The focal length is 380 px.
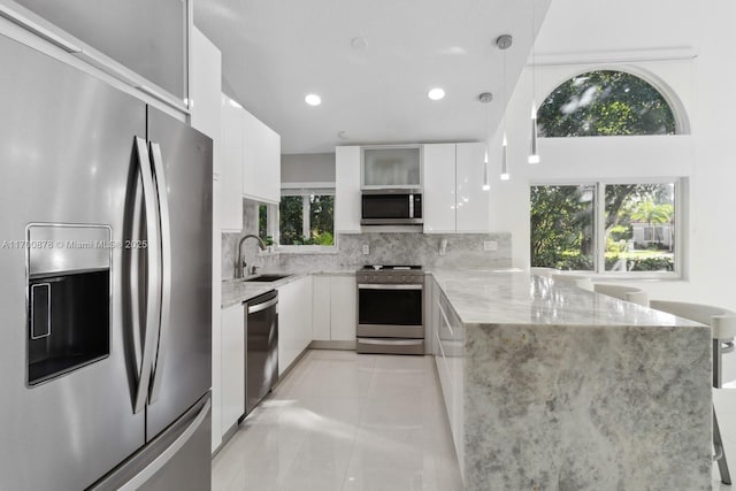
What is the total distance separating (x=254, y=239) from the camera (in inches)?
161

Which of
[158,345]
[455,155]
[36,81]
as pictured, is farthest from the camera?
[455,155]

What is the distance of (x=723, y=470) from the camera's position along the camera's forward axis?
6.42 feet

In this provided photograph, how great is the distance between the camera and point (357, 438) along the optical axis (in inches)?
93.9

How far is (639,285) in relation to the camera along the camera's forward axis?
178 inches

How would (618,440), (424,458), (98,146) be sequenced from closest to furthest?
1. (98,146)
2. (618,440)
3. (424,458)

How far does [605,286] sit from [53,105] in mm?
3619

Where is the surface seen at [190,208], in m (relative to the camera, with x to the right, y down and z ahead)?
(-0.65, -0.13, 1.39)

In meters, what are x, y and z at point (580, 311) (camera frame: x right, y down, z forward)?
(0.98, 0.30, 1.75)

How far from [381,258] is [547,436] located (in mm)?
3332

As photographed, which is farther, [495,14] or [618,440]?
[495,14]

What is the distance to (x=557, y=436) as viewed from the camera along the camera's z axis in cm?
152

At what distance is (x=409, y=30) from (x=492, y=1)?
24.1 inches

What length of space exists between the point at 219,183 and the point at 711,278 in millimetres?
5428

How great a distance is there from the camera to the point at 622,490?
1.48m

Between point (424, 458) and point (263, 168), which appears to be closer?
point (424, 458)

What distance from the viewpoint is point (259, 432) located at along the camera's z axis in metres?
2.45

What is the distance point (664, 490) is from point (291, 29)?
3.48 metres

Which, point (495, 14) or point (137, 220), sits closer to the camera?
point (137, 220)

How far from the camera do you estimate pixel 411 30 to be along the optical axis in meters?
2.93

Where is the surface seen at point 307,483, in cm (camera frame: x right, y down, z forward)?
(-31, 122, 195)

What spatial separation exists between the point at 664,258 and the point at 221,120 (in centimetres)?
515

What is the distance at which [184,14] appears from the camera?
1.52m
